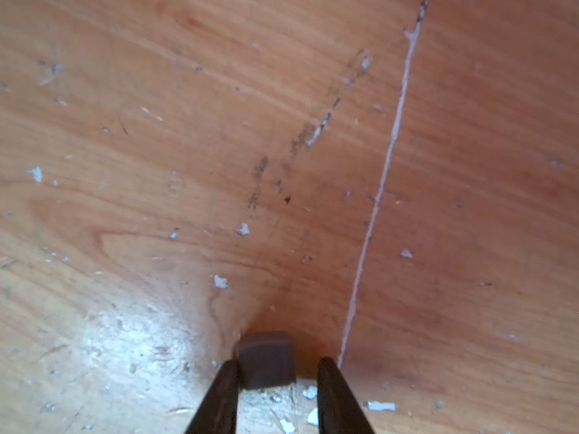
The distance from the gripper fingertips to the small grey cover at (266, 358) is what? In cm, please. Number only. 0.8
